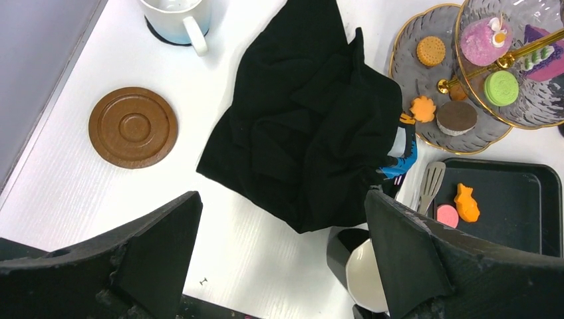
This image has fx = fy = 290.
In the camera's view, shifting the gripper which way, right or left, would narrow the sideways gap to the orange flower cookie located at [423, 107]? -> right
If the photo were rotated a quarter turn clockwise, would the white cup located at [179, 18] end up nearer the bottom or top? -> top
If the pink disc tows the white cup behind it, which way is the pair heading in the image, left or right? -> right
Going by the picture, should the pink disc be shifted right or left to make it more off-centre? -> right
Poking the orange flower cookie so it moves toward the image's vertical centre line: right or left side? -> right
